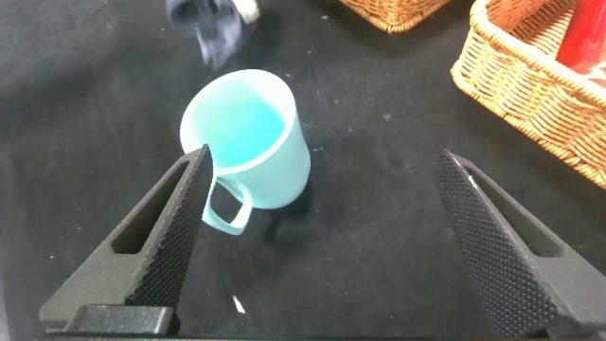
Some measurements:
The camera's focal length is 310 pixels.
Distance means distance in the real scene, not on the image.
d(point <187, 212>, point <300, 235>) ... 0.167 m.
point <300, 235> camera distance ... 0.257 m.
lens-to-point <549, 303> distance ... 0.067 m.
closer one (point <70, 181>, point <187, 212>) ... Point <187, 212>.
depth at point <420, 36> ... 0.317 m.
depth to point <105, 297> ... 0.066 m.
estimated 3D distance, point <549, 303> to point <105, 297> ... 0.097 m.
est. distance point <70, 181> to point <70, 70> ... 0.181 m.
